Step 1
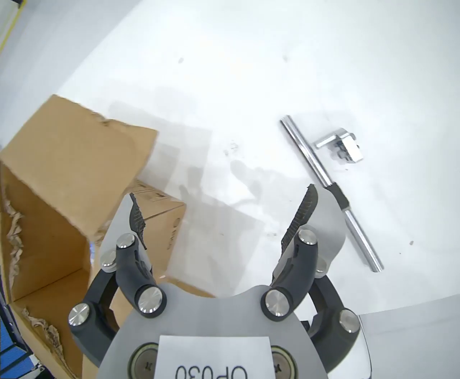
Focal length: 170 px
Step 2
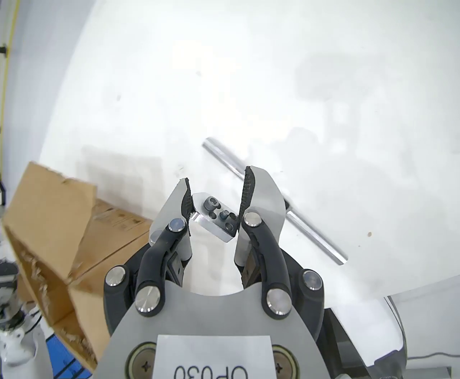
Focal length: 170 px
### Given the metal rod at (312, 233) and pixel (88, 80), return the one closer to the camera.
metal rod at (312, 233)

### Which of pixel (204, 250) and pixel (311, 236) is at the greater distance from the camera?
pixel (204, 250)

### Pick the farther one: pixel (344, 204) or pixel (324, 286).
pixel (324, 286)

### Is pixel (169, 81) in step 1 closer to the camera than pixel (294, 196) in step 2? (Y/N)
N

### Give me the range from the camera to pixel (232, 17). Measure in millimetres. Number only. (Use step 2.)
184

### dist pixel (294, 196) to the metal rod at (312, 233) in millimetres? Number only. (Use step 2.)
49

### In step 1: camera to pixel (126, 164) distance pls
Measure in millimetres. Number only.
183

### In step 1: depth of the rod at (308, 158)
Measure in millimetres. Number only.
212

